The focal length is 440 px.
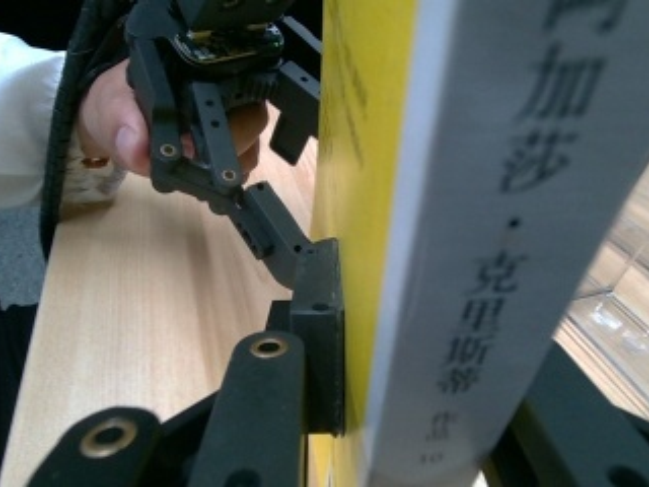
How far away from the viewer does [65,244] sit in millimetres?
288

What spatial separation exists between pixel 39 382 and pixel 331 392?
0.192 metres

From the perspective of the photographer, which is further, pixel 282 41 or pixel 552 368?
pixel 282 41

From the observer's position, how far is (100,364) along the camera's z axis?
0.221 m

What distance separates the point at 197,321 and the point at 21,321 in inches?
5.86

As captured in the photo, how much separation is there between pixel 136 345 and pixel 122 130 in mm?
109

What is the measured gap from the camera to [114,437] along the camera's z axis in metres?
0.058

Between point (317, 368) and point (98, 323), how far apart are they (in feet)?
0.660

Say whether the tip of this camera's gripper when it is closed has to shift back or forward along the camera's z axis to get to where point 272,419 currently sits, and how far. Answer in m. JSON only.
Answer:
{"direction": "back", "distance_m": 0.054}

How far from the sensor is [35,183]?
0.292m

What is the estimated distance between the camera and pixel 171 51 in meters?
0.180

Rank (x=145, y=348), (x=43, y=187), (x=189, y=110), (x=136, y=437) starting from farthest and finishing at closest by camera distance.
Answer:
(x=43, y=187) > (x=145, y=348) > (x=189, y=110) > (x=136, y=437)

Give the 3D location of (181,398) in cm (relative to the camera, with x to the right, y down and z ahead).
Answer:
(-6.8, 7.4, 21.0)

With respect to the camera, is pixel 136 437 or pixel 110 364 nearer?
pixel 136 437

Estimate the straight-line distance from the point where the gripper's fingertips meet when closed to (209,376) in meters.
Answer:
0.140

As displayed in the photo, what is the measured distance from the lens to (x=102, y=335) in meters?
0.234

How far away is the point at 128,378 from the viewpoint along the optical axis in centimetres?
21.6

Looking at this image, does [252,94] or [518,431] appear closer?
[518,431]

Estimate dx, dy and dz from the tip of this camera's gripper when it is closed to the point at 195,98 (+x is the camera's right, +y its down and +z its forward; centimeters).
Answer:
(-6.2, -6.6, 6.2)

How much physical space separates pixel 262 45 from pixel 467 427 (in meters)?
0.177

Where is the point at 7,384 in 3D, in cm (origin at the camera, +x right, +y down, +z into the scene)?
(-18.8, 8.4, 26.4)

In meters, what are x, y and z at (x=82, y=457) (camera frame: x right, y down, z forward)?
(-0.030, 0.026, 0.055)

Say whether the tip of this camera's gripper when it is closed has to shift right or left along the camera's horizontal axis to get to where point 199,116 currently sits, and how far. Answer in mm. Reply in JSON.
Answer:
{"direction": "left", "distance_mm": 59}

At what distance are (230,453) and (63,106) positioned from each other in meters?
0.261

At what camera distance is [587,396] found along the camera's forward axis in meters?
0.061

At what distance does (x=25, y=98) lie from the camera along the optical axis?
0.264m

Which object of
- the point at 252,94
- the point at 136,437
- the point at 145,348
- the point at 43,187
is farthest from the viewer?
the point at 43,187
